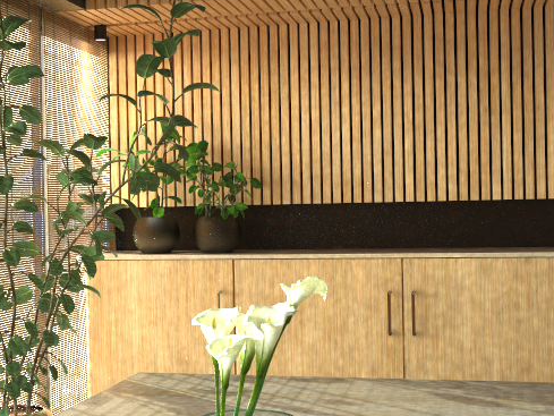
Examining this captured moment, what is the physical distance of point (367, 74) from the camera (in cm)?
791

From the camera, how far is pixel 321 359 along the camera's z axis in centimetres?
738

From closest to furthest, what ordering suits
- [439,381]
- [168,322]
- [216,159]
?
[439,381]
[168,322]
[216,159]

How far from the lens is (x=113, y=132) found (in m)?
8.30

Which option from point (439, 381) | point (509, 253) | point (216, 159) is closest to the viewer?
point (439, 381)

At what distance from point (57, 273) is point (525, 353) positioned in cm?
338

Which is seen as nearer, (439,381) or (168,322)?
(439,381)

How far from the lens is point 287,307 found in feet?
7.10

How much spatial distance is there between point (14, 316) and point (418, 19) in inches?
156

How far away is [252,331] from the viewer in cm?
220

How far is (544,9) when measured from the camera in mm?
7871

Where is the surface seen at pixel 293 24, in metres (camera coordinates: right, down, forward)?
(0.13, -1.45, 8.01)

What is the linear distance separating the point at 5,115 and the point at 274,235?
3242mm

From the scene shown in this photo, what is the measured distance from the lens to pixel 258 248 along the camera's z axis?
8.28m

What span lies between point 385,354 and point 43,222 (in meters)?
2.61

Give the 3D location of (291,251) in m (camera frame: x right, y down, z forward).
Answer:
(0.11, 0.34, 7.92)

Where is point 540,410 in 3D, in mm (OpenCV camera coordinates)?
(874, 676, 3424)

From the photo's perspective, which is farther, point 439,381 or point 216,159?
point 216,159

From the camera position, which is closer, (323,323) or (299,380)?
(299,380)

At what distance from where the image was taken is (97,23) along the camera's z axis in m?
7.66

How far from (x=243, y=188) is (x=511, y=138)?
2146 millimetres

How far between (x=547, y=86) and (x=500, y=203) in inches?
37.3

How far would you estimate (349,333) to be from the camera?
7.34 metres
